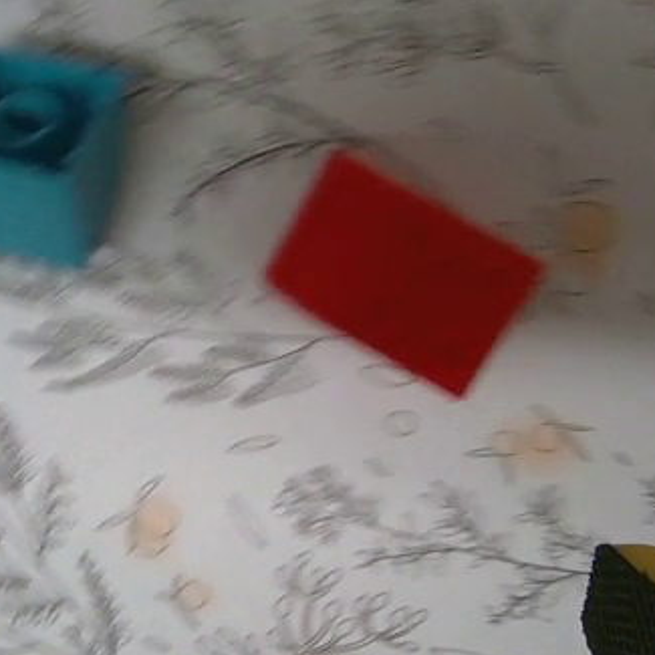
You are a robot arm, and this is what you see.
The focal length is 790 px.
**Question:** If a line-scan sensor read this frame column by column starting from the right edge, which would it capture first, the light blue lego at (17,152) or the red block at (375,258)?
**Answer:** the red block

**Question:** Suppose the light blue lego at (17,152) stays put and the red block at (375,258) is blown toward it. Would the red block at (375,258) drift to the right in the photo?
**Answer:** no

